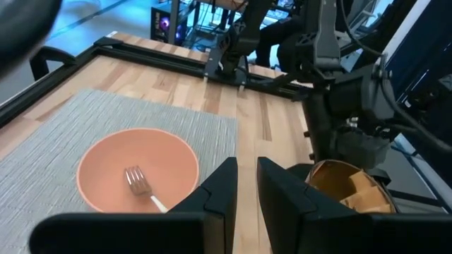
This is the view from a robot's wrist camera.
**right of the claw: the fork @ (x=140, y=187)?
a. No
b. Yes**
a

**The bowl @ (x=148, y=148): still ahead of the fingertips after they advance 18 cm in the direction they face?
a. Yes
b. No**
a

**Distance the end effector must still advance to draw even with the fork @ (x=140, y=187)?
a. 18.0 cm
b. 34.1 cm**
a

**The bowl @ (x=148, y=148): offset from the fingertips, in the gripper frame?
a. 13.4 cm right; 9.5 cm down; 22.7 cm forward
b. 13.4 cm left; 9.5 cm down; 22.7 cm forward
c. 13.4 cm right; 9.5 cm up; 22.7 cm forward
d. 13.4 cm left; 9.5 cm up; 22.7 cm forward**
b

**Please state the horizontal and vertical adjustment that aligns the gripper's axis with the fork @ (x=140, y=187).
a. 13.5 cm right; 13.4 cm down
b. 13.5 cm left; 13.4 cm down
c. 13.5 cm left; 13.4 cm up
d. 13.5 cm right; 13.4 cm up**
b

